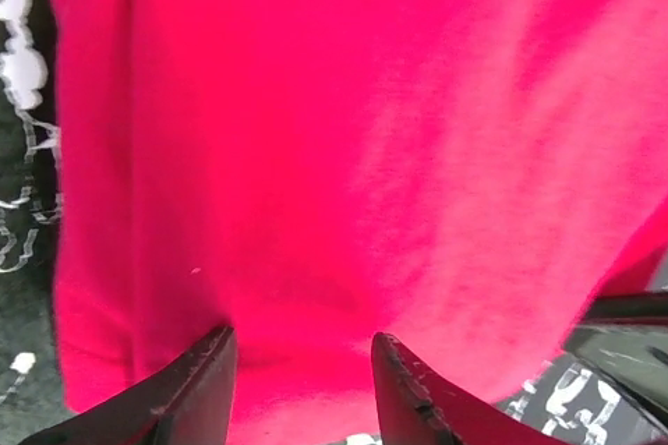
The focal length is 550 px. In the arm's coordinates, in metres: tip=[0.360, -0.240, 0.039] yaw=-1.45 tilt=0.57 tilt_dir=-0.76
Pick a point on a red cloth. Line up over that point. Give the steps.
Red cloth: pixel (336, 138)
Spot straight below the gripper: (283, 319)
Offset right in the image ≈ 0.015 m
Offset up in the image ≈ 0.052 m
Image right, in the arm's axes = (cos(yaw), sin(yaw)) = (cos(-1.45), sin(-1.45)) = (0.121, -0.993)
Image up, in the arm's axes = (-sin(yaw), cos(yaw)) = (0.993, 0.121)
Move = offset right × image right + offset up × image up = 0.015 × (0.121, -0.993) + 0.052 × (0.993, 0.121) = (0.053, -0.009) m
Target = tip + move = (0.360, -0.240) + (0.053, -0.009) = (0.413, -0.249) m
Distance to move = √(0.053² + (-0.009)²) = 0.054 m
Lined up before moving (within 0.02 m)? 0.054 ≥ 0.02, so no
